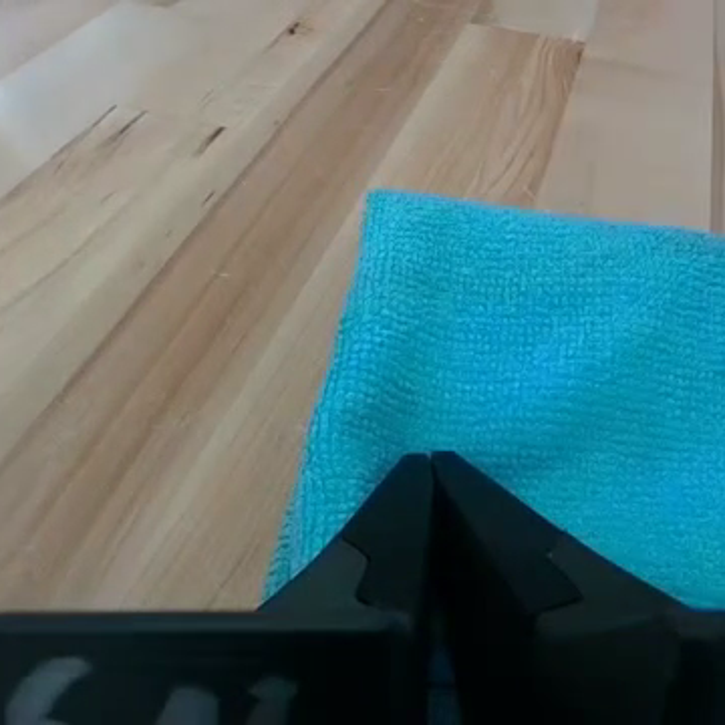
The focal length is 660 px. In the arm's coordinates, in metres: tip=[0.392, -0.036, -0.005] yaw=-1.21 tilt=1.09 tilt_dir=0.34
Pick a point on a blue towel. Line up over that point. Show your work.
Blue towel: pixel (723, 395)
Where the gripper would land: (422, 498)
Offset right in the image ≈ 0.057 m
Offset up in the image ≈ 0.018 m
Image right, in the arm's axes = (cos(yaw), sin(yaw)) = (cos(-1.21), sin(-1.21)) = (0.353, -0.936)
Image up, in the arm's axes = (-sin(yaw), cos(yaw)) = (0.936, 0.353)
Move = offset right · image right + offset up · image up = 0.057 · (0.353, -0.936) + 0.018 · (0.936, 0.353) = (0.037, -0.047) m
New position = tip + move = (0.392, -0.036) + (0.037, -0.047) = (0.429, -0.083) m
Length of the move = √(0.037² + (-0.047)²) = 0.060 m
Already lined up (within 0.02 m)? 0.060 ≥ 0.02, so no
